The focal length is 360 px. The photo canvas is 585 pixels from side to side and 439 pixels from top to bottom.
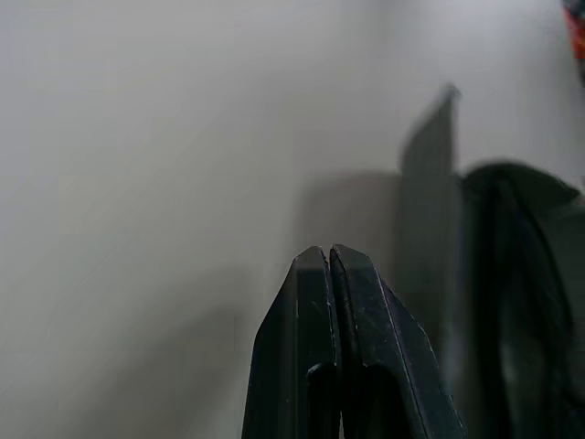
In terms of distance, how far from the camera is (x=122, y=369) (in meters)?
0.098

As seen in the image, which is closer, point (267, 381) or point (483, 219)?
point (267, 381)

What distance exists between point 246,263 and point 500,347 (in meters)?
0.094

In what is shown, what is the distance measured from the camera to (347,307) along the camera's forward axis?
67mm

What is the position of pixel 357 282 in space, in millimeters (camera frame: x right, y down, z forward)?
(13, 11, 72)

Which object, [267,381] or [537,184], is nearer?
[267,381]

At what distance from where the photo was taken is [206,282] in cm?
11.4

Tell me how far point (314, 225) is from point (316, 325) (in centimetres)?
7.5

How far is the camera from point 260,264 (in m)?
0.123

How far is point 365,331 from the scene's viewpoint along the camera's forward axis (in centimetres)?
6.1

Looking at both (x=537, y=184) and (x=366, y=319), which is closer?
(x=366, y=319)

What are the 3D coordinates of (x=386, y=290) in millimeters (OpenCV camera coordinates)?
(19, 13, 72)

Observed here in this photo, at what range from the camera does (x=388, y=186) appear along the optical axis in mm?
152

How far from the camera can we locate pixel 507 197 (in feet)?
0.448

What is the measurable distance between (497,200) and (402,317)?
98mm

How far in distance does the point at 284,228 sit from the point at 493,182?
8.6 cm

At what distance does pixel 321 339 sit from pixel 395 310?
1.6 centimetres

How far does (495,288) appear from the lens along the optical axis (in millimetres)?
132

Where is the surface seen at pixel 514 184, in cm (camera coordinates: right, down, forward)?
(8.7, -1.6, 13.8)

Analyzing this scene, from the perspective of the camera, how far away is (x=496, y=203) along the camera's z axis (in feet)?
0.456
